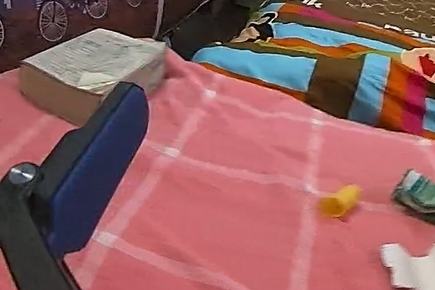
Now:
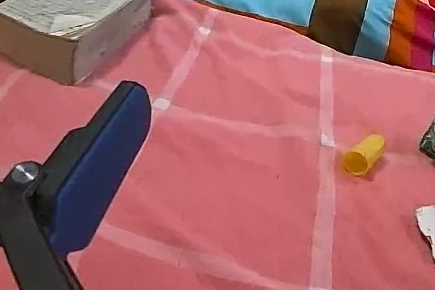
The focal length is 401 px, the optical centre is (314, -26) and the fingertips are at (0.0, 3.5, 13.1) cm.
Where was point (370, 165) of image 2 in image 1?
[346, 210]
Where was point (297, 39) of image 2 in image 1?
[292, 103]
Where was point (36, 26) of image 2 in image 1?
[65, 80]
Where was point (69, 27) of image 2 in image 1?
[94, 83]
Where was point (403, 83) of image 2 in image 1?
[383, 143]
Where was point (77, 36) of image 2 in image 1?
[101, 91]
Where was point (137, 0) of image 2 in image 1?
[152, 63]
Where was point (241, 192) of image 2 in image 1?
[234, 225]
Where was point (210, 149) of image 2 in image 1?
[209, 190]
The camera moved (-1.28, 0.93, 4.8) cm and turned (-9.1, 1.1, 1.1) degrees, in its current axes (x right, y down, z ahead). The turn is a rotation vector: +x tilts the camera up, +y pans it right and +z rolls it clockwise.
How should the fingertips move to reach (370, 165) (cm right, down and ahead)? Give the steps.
Match in image 1: (346, 210)
Lens distortion: too large to triangulate
Estimated depth: about 20.6 cm
Right of the camera: about 3.2 cm
Down from the camera: about 10.8 cm
Offset = (right, down, depth) - fingertips = (3.2, 10.8, 20.6) - (0.0, 3.5, 13.1) = (3.2, 7.3, 7.5) cm
Would the fingertips close on that exact spot? no
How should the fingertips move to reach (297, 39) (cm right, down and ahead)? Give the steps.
Match in image 1: (292, 103)
Lens distortion: too large to triangulate
Estimated depth: about 33.8 cm
Right of the camera = (x - centre x) * depth / focal length = (297 - 314) * 33.8 / 401 = -1.4 cm
Down from the camera = (y - centre y) * depth / focal length = (39 - (-26)) * 33.8 / 401 = 5.5 cm
Offset = (right, down, depth) - fingertips = (-1.4, 5.5, 33.8) - (0.0, 3.5, 13.1) = (-1.4, 2.0, 20.7) cm
Would the fingertips close on that exact spot? no
